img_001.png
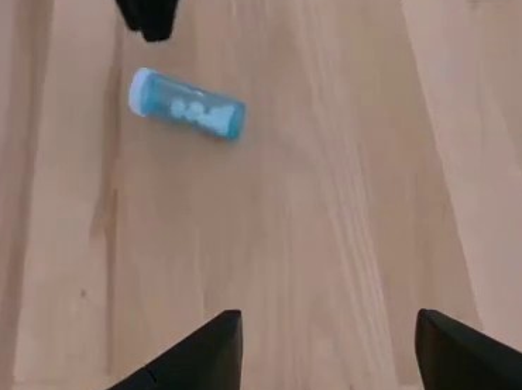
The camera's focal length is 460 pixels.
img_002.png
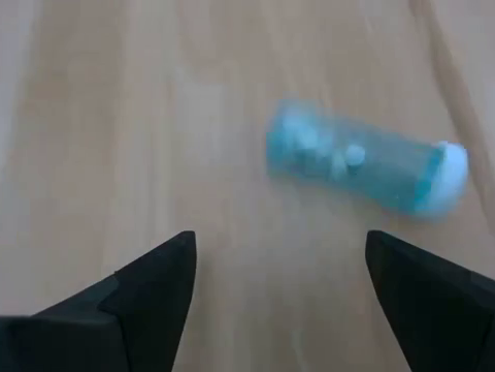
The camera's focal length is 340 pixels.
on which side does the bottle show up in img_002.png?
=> right
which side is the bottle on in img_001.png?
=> left
